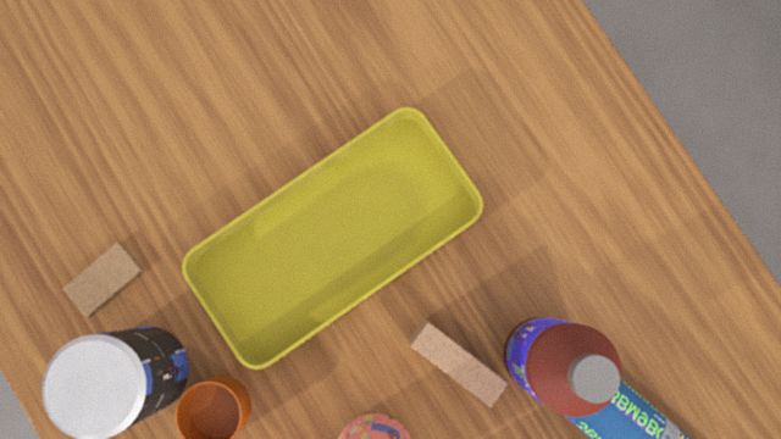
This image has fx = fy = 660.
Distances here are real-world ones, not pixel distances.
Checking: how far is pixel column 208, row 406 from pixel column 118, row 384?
11.5cm
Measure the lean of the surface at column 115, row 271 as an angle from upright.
90 deg
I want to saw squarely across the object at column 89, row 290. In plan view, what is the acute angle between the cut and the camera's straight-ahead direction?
42 deg
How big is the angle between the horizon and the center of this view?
84 deg
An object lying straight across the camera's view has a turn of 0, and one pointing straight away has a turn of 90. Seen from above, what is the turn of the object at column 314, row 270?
35 deg
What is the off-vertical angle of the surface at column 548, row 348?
32 deg
